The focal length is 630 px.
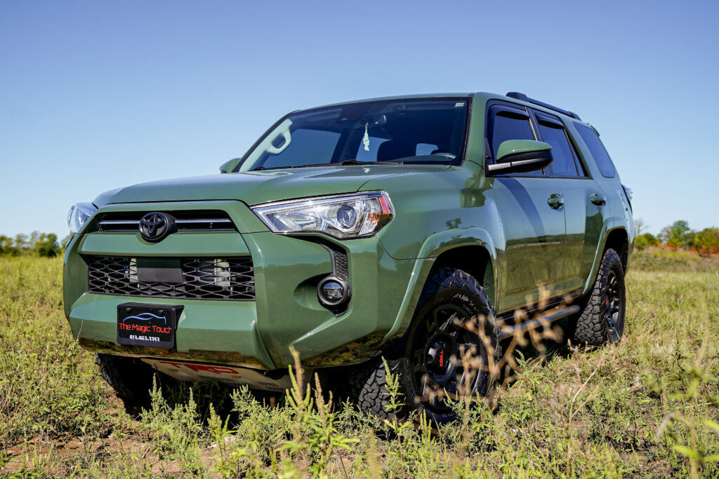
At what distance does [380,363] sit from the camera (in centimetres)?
294

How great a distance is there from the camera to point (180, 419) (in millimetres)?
3277

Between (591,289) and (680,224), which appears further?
(680,224)

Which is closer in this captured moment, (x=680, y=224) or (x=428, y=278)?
(x=428, y=278)

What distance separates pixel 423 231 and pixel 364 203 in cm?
36

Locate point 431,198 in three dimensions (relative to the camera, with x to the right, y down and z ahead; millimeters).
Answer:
(355, -201, 3119)

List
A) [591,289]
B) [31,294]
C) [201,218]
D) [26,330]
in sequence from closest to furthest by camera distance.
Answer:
[201,218] < [26,330] < [591,289] < [31,294]

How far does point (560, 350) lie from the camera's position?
18.4 feet

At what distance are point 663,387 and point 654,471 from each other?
1224 millimetres

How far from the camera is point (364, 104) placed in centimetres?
445

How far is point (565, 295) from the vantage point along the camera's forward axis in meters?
4.77

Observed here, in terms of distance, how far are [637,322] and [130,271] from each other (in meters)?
4.79

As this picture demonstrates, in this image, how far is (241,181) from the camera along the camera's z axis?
303cm

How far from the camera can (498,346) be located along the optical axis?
3.50 meters

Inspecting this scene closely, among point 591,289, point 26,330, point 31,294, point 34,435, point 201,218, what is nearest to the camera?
point 201,218

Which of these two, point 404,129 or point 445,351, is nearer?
point 445,351

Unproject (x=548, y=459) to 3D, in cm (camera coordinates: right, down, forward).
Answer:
(79, 91, 262)

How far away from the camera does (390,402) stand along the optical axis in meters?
2.92

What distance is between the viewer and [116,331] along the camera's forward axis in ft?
9.82

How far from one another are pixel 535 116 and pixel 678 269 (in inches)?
620

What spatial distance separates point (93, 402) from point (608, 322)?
4.21m

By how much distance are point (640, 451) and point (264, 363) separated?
1835 millimetres

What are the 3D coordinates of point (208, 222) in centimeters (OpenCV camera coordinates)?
(-69, -8, 286)
